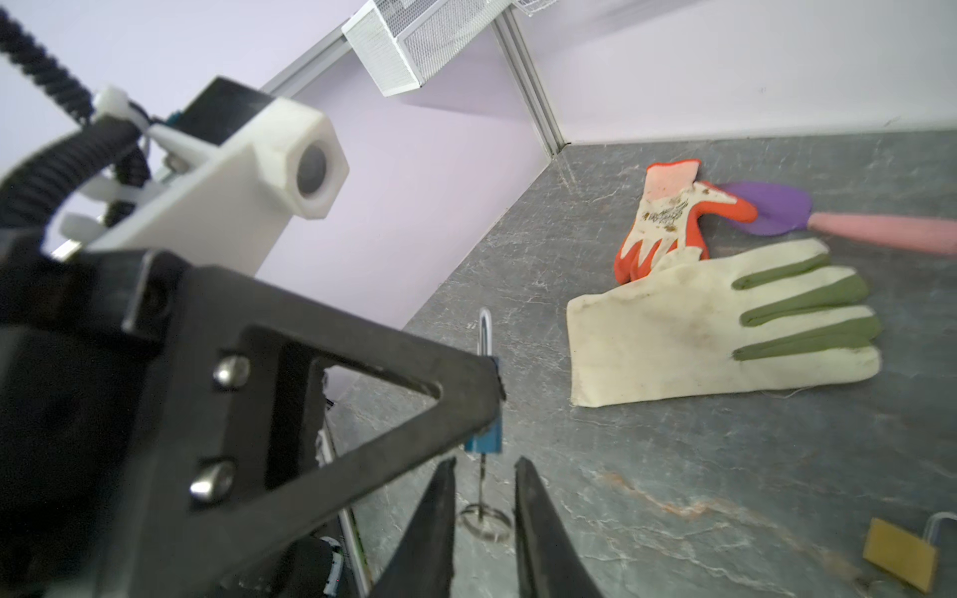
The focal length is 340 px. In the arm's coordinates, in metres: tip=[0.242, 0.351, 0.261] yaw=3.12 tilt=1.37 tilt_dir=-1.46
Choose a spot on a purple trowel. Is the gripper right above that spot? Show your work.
Purple trowel: at (771, 207)
Going straight down, the gripper lands at: (480, 479)
Gap right in the image ≈ 0.232 m
Gap up in the image ≈ 0.295 m
Image right, in the arm's axes = (cos(yaw), sin(yaw)) = (cos(3.12), sin(3.12)) = (-1.000, 0.022)
Image up, in the arm's axes = (-sin(yaw), cos(yaw)) = (-0.022, -1.000)
Move = gap right × image right + gap up × image up = 0.232 × (-1.000, 0.022) + 0.295 × (-0.022, -1.000) = (-0.238, -0.290) m
New position = tip + move = (0.242, 0.351) + (-0.238, -0.290) = (0.004, 0.061) m
Length of the move = √((-0.238)² + (-0.290)²) = 0.375 m
Lined up (within 0.02 m)? 0.375 ≥ 0.02, so no
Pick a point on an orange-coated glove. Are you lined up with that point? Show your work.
Orange-coated glove: at (668, 217)
Going straight down, the gripper lands at: (480, 479)
Gap right in the image ≈ 0.143 m
Gap up in the image ≈ 0.341 m
Image right, in the arm's axes = (cos(yaw), sin(yaw)) = (cos(3.12), sin(3.12)) = (-1.000, 0.022)
Image up, in the arm's axes = (-sin(yaw), cos(yaw)) = (-0.022, -1.000)
Move = gap right × image right + gap up × image up = 0.143 × (-1.000, 0.022) + 0.341 × (-0.022, -1.000) = (-0.151, -0.338) m
New position = tip + move = (0.242, 0.351) + (-0.151, -0.338) = (0.091, 0.013) m
Length of the move = √((-0.151)² + (-0.338)²) = 0.370 m
Lined up (within 0.02 m)? 0.370 ≥ 0.02, so no
